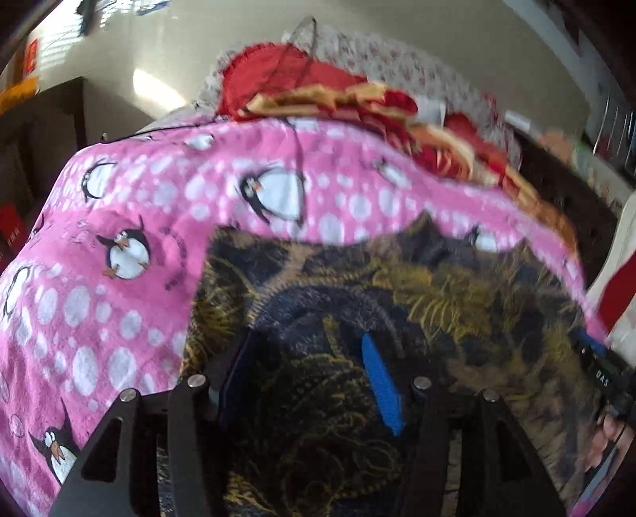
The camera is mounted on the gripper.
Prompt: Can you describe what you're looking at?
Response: I see a bed with a pink penguin-print cover, a dark patterned cloth spread on top, and red and orange fabric behind it, with black gripper parts in the foreground.

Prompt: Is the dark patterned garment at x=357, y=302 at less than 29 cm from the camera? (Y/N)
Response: Y

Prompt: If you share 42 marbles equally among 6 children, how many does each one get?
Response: Each child gets 7 marbles.

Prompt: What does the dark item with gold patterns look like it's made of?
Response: Fabric

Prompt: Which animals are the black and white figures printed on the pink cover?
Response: Penguins

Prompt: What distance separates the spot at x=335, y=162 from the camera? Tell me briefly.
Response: The scene depth at the spot at x=335, y=162 is 19.0 cm.

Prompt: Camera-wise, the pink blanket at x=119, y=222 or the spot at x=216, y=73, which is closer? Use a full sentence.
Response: Of the spot at x=216, y=73 and the pink blanket at x=119, y=222, the one nearer the lens is the pink blanket at x=119, y=222.

